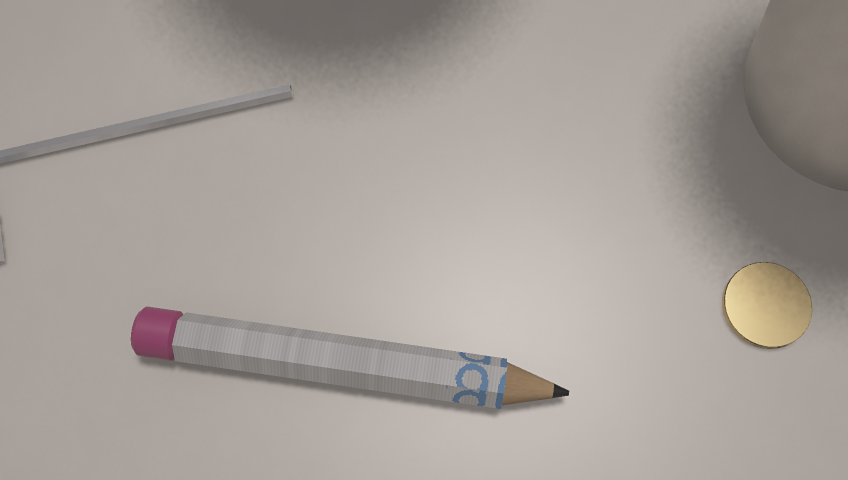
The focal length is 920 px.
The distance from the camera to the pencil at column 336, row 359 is 18.8cm.
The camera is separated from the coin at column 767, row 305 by 19.9cm.
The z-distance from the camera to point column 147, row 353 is 19.1cm.
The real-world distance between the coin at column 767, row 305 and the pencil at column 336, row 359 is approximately 9.3cm.
